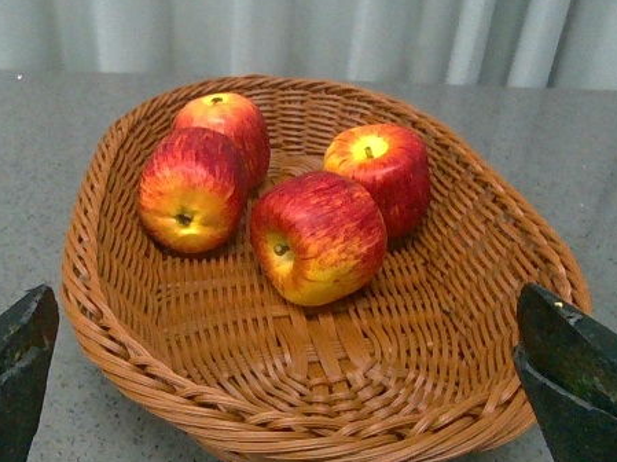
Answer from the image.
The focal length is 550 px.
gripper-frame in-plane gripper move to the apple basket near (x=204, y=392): left by 0.017 m, down by 0.084 m
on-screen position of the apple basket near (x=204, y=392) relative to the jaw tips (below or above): below
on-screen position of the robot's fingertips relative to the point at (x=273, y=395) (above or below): above
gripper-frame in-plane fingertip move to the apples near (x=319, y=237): right by 0.035 m, down by 0.087 m
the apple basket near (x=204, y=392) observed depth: 0.183 m
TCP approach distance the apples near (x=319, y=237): 0.137 m
